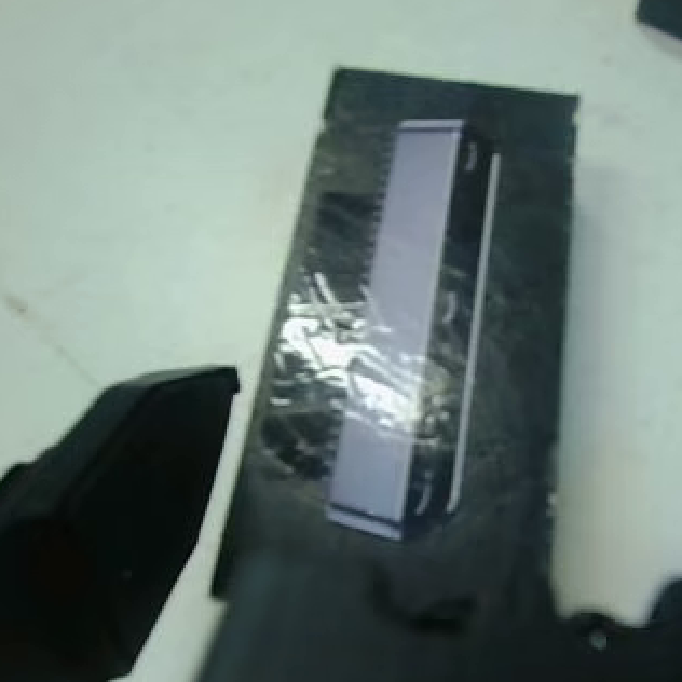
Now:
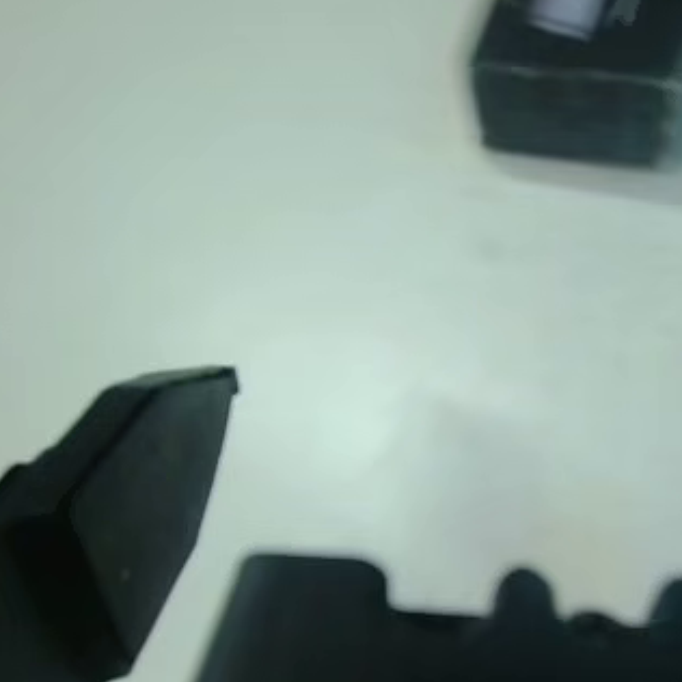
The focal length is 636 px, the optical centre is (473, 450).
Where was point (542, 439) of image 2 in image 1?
[615, 309]
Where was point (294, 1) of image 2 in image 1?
out of view
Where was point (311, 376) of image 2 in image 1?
hidden
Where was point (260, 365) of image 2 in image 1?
hidden
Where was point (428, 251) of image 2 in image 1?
hidden
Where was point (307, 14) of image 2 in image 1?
out of view
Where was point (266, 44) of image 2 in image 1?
out of view
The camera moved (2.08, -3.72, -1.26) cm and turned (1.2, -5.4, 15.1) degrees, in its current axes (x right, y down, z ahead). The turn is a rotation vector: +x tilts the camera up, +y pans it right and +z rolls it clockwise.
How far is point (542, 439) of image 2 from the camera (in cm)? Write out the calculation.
Match in image 1: (615, 309)
Lens distortion: small
Without the rotation = (615, 309) rotated by (-1.2, 5.4, -15.1) degrees = (637, 279)
Disparity in y = 279 - 439 = -160 px
Pixels from centre = 279 - 450 = -171 px
Depth = (focal length * move down - pixels from centre * move ahead) / disparity = (636 * (-3.72) - (-171) * (-1.26)) / (-160) = (-2365.92 - 215.46) / (-160) = -2581.38 / (-160) = 16.1 cm
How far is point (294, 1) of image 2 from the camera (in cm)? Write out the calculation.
Match in image 1: out of view, so can't triangulate
Estimated depth ~ 22.3 cm
